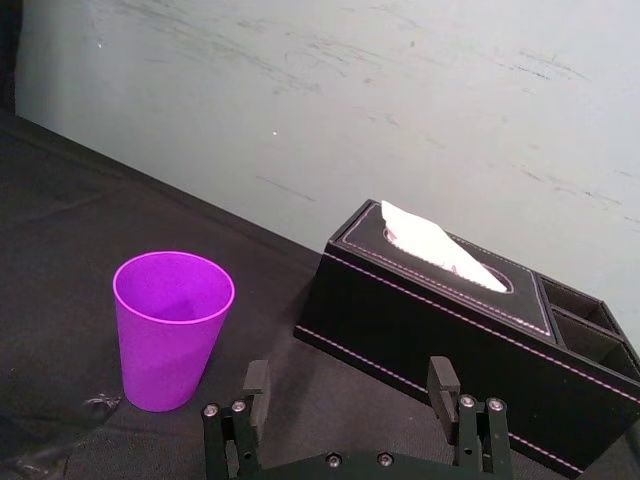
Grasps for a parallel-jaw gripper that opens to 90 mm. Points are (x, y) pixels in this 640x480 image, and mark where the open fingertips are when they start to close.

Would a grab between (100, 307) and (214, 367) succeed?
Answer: Yes

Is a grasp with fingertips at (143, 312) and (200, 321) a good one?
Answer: No

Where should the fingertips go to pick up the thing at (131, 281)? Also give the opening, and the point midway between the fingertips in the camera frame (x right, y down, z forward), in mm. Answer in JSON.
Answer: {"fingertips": [[89, 316], [244, 330]], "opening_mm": 86, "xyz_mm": [-90, 45, 230]}

